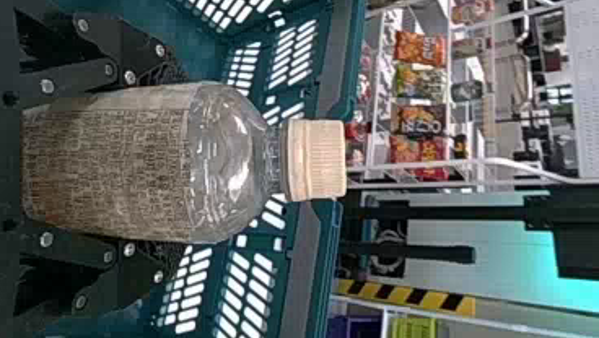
Compare pixel (280, 78) with pixel (425, 197): which one is closer to the camera? pixel (280, 78)
How far is pixel (214, 57) from me, looking through this camera? 53.4 cm
Next, the distance between pixel (368, 280) and pixel (150, 18). 204.8 cm
Distance of pixel (280, 78) relative to pixel (425, 197)? 185.3 cm
Report the depth value at pixel (368, 280). 219.7 cm
How much distance separates the camera from pixel (357, 301)? 175.4 cm
Quick one: depth of pixel (150, 18)? 46.1 cm
What depth would a depth sensor at the camera report for pixel (220, 28)? 51.3 cm
